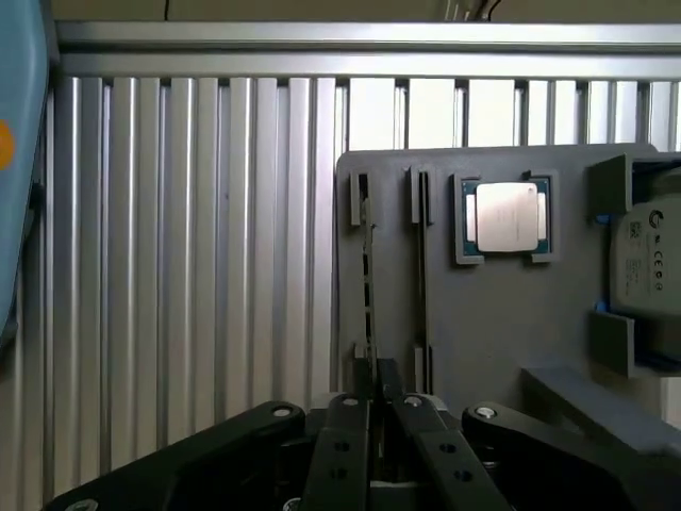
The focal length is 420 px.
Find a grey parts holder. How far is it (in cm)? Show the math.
Position in the image: (462, 327)
Endpoints: (339, 284), (605, 277)
Apparent size = sqrt((605 - 339)^2 + (284 - 277)^2) = 266 px
Real size: about 17.3 cm
Distance = focal length * real size / apparent size = 420 * 17.3 / 266 = 27.3 cm
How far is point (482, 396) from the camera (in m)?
0.272
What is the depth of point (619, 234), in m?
0.253
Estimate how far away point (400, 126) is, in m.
0.281
